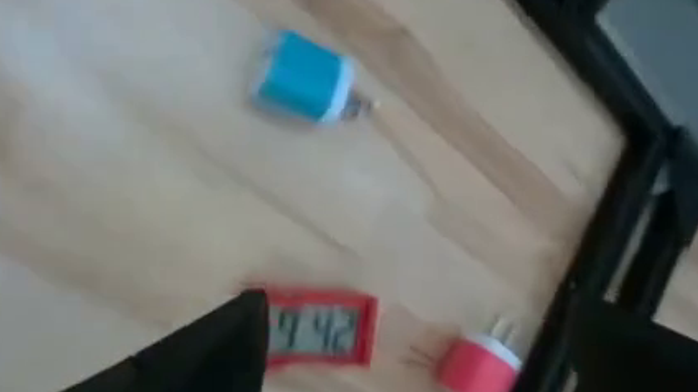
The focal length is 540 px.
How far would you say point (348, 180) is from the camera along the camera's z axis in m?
0.266

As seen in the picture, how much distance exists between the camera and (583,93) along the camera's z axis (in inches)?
13.73

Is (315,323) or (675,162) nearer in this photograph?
(315,323)

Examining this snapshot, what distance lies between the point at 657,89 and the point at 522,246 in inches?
5.77

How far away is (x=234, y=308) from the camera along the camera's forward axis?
9.5cm

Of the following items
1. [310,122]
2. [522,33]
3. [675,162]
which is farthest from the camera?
[675,162]

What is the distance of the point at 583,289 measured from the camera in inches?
13.24

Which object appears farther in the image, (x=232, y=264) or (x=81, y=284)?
(x=232, y=264)

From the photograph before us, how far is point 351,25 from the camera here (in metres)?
0.265

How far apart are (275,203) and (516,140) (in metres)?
0.156

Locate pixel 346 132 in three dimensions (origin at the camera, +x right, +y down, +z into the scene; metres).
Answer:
(-0.001, -0.031, 0.265)

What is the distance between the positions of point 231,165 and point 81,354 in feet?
0.317

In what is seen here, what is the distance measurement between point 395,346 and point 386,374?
0.015 meters

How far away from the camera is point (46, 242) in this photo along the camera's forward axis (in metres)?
0.204

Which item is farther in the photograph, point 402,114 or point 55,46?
point 402,114

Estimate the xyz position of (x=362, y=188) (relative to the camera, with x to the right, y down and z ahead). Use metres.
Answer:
(0.007, -0.003, 0.269)

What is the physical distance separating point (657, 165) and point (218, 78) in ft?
0.978

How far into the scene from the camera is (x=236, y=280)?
9.40 inches

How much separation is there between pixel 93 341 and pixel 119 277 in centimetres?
2.7

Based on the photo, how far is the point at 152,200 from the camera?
22.2 cm

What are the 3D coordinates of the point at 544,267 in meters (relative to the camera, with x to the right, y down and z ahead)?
(0.124, 0.046, 0.333)

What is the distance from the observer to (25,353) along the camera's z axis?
0.658ft

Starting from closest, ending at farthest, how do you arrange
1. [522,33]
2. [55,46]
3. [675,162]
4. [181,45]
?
[55,46] < [181,45] < [522,33] < [675,162]
